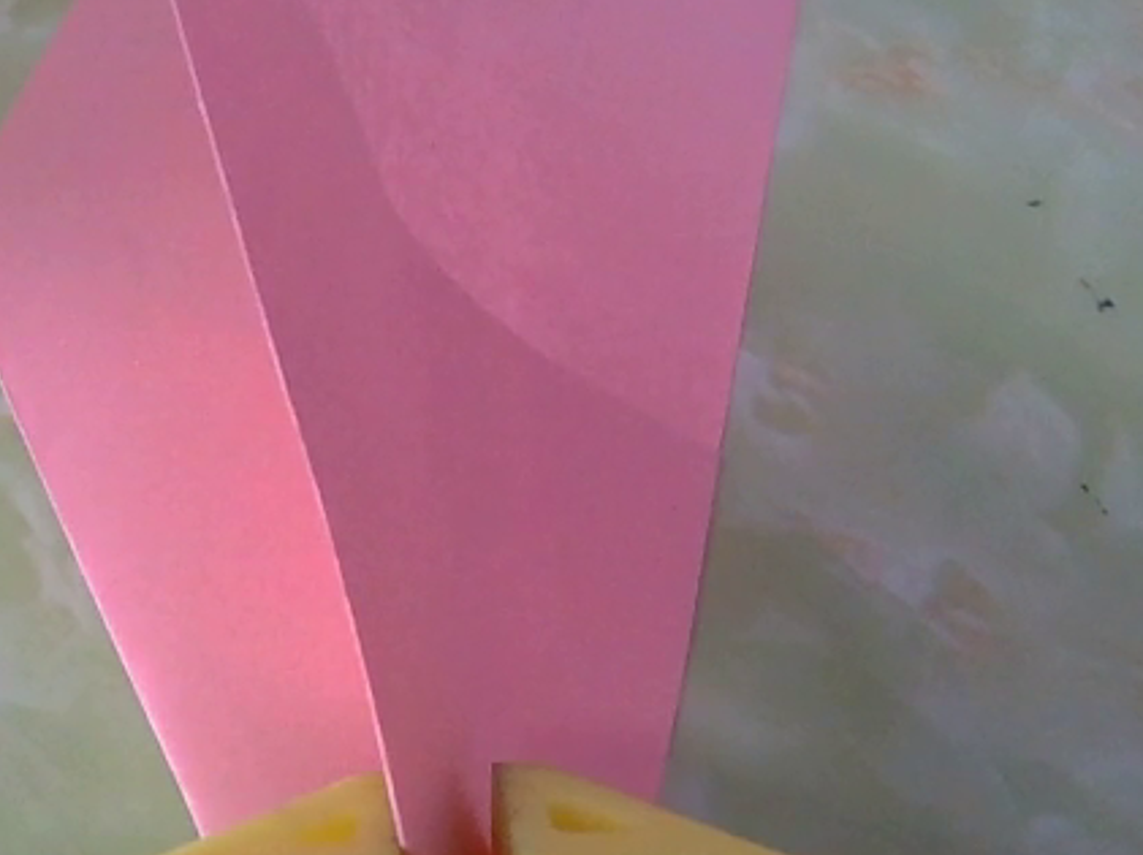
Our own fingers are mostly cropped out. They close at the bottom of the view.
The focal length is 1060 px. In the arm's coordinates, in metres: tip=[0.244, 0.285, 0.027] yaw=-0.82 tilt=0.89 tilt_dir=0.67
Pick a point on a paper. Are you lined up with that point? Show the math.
Paper: pixel (454, 237)
Going straight down, the gripper lands at: (453, 817)
Offset right in the picture ~ 0.003 m
Offset up in the picture ~ 0.069 m
Picture right, in the arm's axes = (cos(yaw), sin(yaw)) = (cos(-0.82), sin(-0.82)) = (0.682, -0.731)
Picture up, in the arm's axes = (-sin(yaw), cos(yaw)) = (0.731, 0.682)
Move = offset right * picture right + offset up * picture up = 0.003 * (0.682, -0.731) + 0.069 * (0.731, 0.682) = (0.052, 0.045) m
Goal = tip + move = (0.244, 0.285) + (0.052, 0.045) = (0.296, 0.330) m
Distance to move = sqrt(0.052**2 + 0.045**2) = 0.069 m
Lined up (within 0.02 m)? 0.069 >= 0.02, so no
